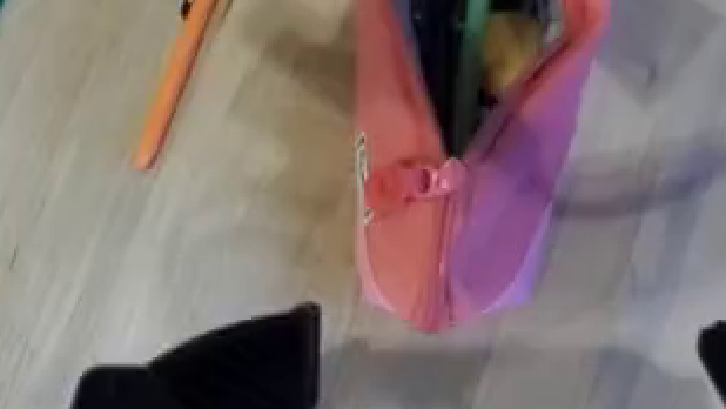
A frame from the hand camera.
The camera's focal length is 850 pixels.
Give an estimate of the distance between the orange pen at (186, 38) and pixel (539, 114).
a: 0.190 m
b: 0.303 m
a

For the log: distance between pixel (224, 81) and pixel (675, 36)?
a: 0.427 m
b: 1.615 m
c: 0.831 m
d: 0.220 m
d

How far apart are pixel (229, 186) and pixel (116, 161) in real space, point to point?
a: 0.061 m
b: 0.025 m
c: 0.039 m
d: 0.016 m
a

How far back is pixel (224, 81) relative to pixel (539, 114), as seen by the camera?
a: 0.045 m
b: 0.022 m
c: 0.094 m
c

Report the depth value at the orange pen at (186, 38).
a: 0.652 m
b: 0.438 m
b

